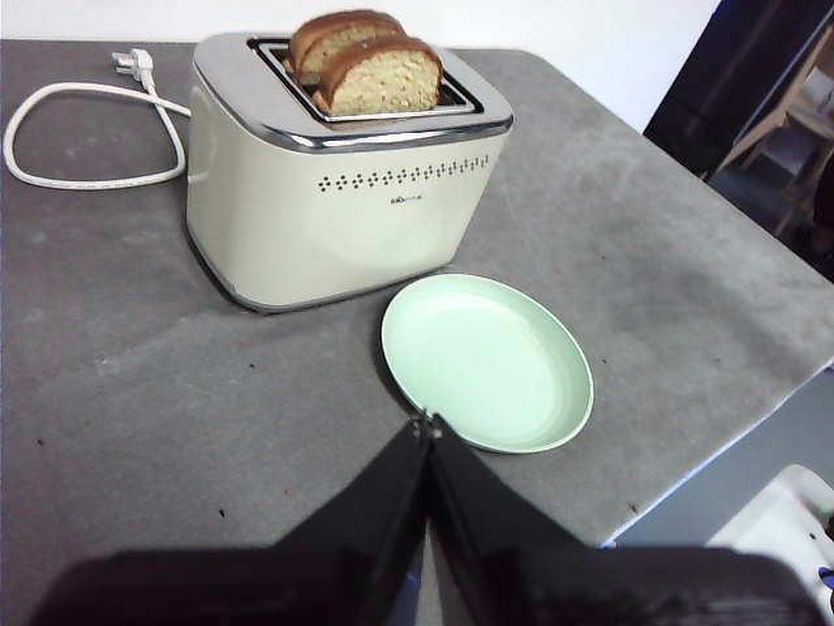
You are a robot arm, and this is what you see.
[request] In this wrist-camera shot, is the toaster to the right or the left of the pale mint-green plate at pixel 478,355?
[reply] left
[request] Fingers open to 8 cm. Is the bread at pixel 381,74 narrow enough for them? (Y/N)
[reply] Y
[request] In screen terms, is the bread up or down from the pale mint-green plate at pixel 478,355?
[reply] up
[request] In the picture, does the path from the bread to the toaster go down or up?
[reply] down
